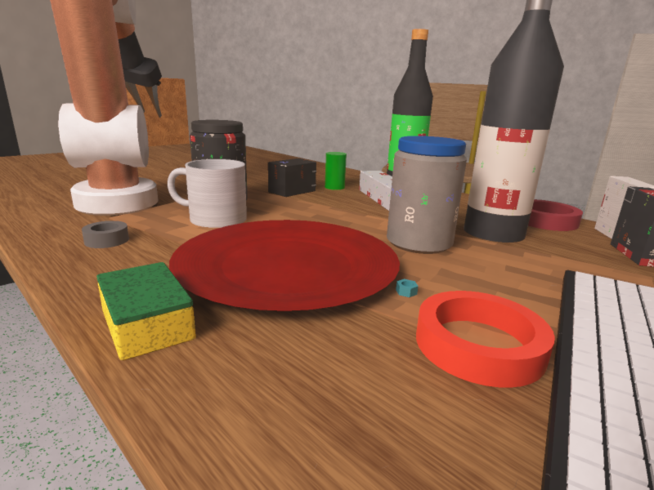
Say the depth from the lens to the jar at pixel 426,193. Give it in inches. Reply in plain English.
Its depth is about 19.5 inches.
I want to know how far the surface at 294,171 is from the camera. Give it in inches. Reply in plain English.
30.3 inches or so.
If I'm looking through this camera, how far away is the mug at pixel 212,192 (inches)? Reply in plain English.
Roughly 22.6 inches.
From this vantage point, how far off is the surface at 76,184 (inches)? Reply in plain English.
About 25.5 inches.
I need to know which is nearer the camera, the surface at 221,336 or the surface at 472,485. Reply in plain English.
The surface at 472,485, it seems.
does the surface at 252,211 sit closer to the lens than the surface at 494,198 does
No
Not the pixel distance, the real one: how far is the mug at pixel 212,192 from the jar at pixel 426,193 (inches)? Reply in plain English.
I'd say 11.4 inches.
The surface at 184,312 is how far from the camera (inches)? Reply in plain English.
It's 12.7 inches away.
